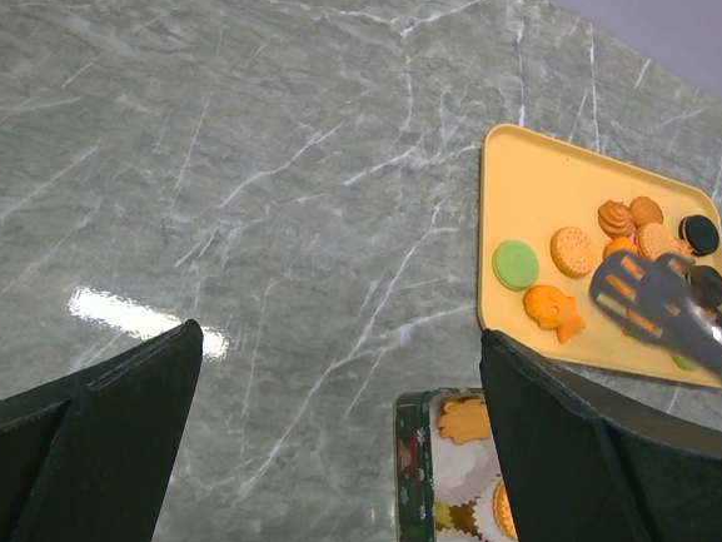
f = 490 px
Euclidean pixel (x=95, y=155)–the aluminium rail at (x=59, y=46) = not in view
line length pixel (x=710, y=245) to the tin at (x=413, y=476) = 0.428 metres
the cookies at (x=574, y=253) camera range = 0.457 metres
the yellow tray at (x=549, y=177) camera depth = 0.490 metres
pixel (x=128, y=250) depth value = 0.335 metres
